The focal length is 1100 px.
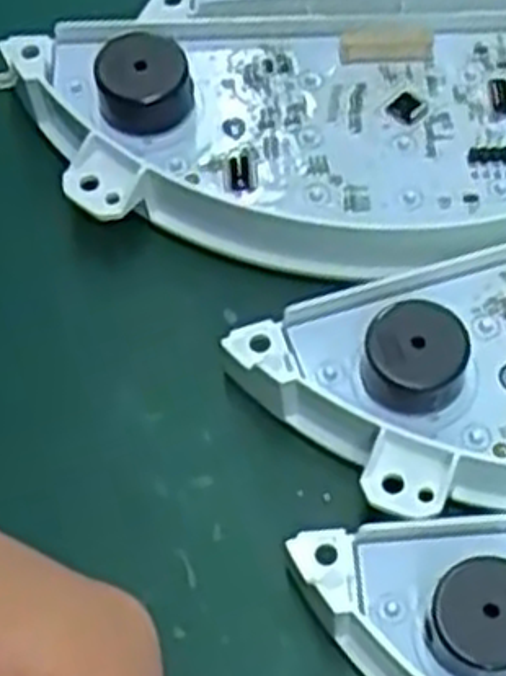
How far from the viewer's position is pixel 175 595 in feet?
0.740

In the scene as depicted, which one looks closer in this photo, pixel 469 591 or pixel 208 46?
pixel 469 591

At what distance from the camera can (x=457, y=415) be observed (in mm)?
223

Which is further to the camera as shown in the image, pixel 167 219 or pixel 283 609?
pixel 167 219

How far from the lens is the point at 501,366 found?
0.750ft

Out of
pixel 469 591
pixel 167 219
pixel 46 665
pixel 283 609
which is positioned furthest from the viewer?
pixel 167 219

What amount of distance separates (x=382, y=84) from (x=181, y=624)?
5.34 inches

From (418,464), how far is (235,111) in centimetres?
9.9

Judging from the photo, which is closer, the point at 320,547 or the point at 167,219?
the point at 320,547

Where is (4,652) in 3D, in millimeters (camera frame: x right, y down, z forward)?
(-31, 39, 138)

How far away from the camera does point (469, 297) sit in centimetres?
23.7

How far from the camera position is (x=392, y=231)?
0.802 ft

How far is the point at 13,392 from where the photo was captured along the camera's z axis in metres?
0.255

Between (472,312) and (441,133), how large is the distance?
5.0 cm

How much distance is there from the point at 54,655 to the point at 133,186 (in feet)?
0.441

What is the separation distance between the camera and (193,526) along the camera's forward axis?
23.4 cm

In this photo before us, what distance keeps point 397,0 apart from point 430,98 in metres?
0.028

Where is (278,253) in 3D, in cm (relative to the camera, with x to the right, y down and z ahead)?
(0.6, -1.9, 25.3)

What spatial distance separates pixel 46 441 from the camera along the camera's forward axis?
25.1 cm

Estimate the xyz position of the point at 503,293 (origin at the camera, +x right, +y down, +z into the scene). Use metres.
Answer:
(0.055, -0.010, 0.238)

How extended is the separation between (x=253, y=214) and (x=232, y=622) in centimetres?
9.1

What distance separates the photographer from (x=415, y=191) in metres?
0.253

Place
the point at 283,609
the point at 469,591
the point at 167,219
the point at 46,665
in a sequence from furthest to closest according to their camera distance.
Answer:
the point at 167,219, the point at 283,609, the point at 469,591, the point at 46,665
